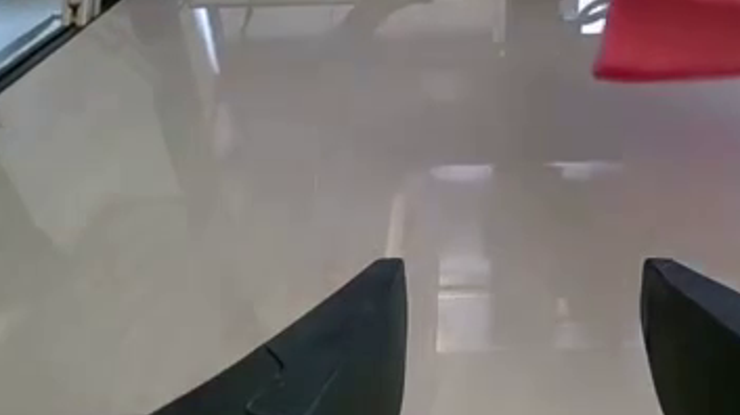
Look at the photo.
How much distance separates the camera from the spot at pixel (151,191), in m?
Around 0.342 m
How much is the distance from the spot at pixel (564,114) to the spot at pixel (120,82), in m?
Around 0.271 m
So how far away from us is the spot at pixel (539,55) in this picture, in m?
Around 0.432 m
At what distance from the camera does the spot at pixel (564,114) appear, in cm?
Around 36.7 cm
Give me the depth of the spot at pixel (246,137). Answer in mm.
Around 377 mm
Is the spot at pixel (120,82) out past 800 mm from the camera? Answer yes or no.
No
